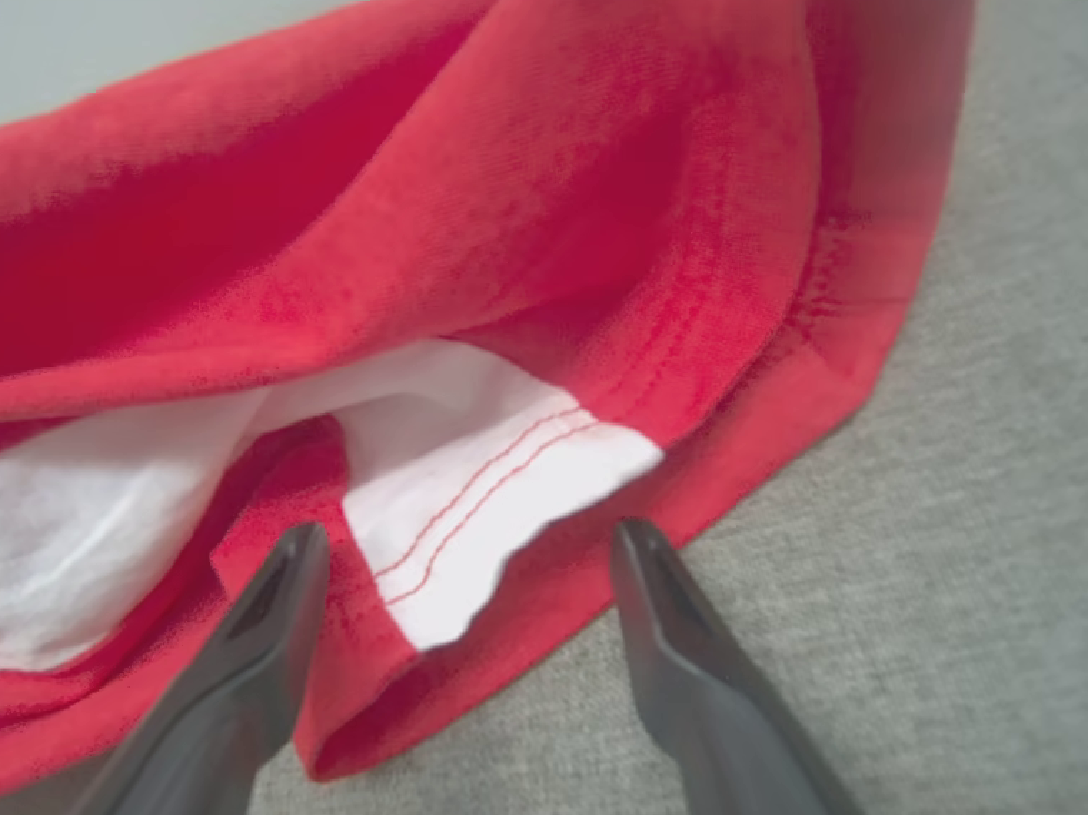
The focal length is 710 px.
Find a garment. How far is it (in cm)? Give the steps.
Position in the image: (439, 279)
Endpoints: (147, 75), (395, 753)
Size in the image = √((395 − 147)² + (753 − 75)²) = 722 px
True size ≈ 10.6 cm
Distance from the camera = focal length × true size ÷ size in the image = 710 × 10.6 ÷ 722 = 10.4 cm
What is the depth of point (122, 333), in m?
0.119
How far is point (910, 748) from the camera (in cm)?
7.5
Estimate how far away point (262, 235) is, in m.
0.111
